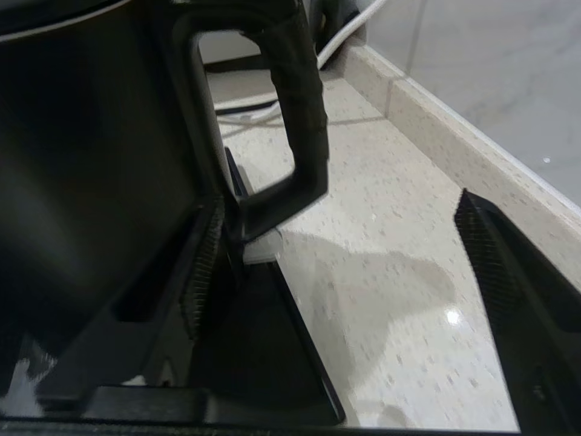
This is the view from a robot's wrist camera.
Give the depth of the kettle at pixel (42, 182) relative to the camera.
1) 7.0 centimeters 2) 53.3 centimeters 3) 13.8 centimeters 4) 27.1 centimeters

3

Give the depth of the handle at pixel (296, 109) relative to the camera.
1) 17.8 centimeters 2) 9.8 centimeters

1

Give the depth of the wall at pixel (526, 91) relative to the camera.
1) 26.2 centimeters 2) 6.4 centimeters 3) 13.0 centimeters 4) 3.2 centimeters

1

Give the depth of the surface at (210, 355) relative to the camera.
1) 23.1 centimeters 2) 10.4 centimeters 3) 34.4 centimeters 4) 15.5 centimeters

1

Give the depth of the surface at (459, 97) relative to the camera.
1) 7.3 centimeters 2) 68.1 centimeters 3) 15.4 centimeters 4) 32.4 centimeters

4

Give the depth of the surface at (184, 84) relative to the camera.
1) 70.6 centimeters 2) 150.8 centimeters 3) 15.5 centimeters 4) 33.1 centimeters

3

